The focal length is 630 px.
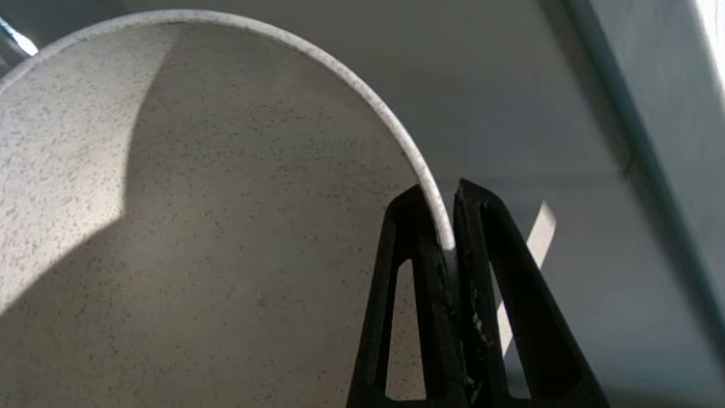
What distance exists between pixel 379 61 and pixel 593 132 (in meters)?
0.119

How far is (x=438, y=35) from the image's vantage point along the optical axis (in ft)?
1.004

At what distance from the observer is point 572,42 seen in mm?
268

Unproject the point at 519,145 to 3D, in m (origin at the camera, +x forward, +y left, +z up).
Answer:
(0.341, -0.086, 0.032)

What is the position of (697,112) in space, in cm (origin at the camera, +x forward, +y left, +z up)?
(26.5, -14.5, 4.0)

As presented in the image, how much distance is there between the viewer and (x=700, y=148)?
0.280 m

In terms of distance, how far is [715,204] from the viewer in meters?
0.305

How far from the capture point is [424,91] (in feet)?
1.135

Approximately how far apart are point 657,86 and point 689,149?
1.58 inches

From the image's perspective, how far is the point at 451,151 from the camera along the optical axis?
379mm

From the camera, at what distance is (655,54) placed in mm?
252

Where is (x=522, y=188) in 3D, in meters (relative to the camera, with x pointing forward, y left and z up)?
(0.371, -0.096, 0.009)

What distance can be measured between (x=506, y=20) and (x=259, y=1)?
146 mm

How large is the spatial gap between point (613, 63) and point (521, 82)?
48 millimetres

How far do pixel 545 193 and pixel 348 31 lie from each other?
0.474 ft

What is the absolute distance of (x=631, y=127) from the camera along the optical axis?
0.290 meters

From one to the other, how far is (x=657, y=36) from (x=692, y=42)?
0.52 inches

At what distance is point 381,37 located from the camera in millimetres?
327
